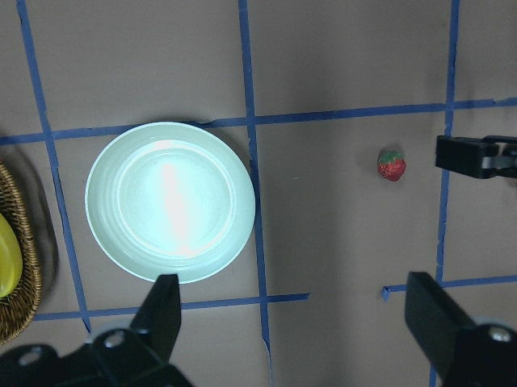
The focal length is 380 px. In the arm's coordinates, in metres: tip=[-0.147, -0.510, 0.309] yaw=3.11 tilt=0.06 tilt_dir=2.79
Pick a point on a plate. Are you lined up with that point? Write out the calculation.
Plate: pixel (170, 197)
Going straight down, the gripper lands at: (265, 167)
Offset right in the picture ≈ -0.117 m
Offset up in the picture ≈ -0.033 m
Picture right, in the arm's axes = (cos(yaw), sin(yaw)) = (cos(3.11), sin(3.11)) = (-1.000, 0.032)
Picture up, in the arm's axes = (-sin(yaw), cos(yaw)) = (-0.032, -1.000)
Move = offset right · picture right + offset up · picture up = -0.117 · (-1.000, 0.032) + (-0.033) · (-0.032, -1.000) = (0.118, 0.029) m
New position = tip + move = (-0.147, -0.510) + (0.118, 0.029) = (-0.029, -0.481) m
Length of the move = √(0.118² + 0.029²) = 0.122 m
Lined up (within 0.02 m)? 0.122 ≥ 0.02, so no
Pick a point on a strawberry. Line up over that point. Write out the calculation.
Strawberry: pixel (390, 163)
Going straight down, the gripper lands at: (265, 167)
Offset right in the picture ≈ 0.144 m
Offset up in the picture ≈ 0.006 m
Picture right, in the arm's axes = (cos(yaw), sin(yaw)) = (cos(3.11), sin(3.11)) = (-1.000, 0.032)
Picture up, in the arm's axes = (-sin(yaw), cos(yaw)) = (-0.032, -1.000)
Move = offset right · picture right + offset up · picture up = 0.144 · (-1.000, 0.032) + 0.006 · (-0.032, -1.000) = (-0.144, -0.001) m
New position = tip + move = (-0.147, -0.510) + (-0.144, -0.001) = (-0.291, -0.511) m
Length of the move = √((-0.144)² + (-0.001)²) = 0.144 m
Lined up before moving (within 0.02 m)? 0.144 ≥ 0.02, so no
